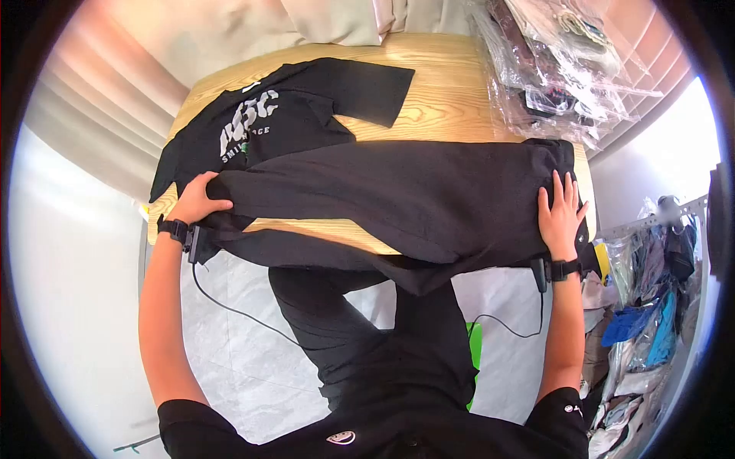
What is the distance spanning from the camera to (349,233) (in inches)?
15.17

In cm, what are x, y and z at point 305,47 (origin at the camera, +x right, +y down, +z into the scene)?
(-19.7, -52.1, 54.0)

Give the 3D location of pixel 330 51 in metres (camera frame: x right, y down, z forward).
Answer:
(-0.111, -0.470, 0.517)

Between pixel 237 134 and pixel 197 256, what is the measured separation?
0.290m

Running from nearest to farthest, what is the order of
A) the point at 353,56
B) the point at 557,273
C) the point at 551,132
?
the point at 557,273
the point at 551,132
the point at 353,56

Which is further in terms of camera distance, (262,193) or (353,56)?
(353,56)

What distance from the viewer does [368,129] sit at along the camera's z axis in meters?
0.435

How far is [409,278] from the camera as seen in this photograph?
1.273 ft

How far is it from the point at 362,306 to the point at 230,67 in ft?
3.827

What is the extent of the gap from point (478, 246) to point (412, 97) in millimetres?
326

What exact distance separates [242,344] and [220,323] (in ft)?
0.734

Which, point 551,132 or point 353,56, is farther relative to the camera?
point 353,56

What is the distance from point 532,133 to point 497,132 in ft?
0.266

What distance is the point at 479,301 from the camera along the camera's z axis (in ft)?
3.210

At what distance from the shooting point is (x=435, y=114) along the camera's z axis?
0.430m

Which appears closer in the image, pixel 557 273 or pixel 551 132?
pixel 557 273

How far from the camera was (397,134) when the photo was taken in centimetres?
42.6

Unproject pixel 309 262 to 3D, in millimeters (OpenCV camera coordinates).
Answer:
(-105, 70, 391)

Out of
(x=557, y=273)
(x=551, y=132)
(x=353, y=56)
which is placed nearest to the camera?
(x=557, y=273)

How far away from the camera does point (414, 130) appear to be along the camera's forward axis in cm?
42.6

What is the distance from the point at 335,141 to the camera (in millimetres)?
418

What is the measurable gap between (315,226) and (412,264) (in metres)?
0.174

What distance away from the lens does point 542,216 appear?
0.340 m
